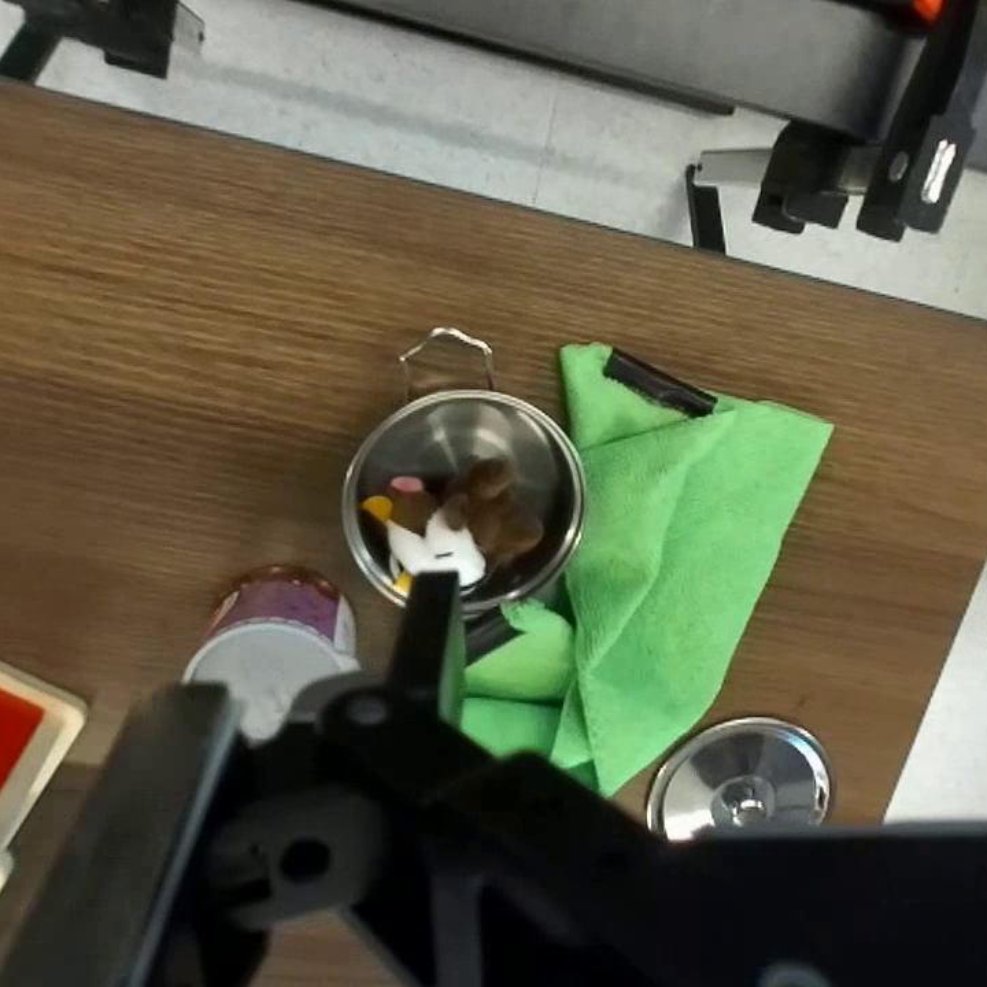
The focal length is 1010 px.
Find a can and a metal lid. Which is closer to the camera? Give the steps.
Can: at (278, 639), depth: about 39.8 cm
Metal lid: at (742, 779), depth: about 50.0 cm
Compare the depths: 39.8 < 50.0
Closer: can
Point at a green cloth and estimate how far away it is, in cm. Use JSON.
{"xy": [590, 694], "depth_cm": 46.5}
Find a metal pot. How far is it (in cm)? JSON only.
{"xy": [450, 429], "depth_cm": 41.9}
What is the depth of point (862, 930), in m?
0.082
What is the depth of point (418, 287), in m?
0.406
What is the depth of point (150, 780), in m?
0.098
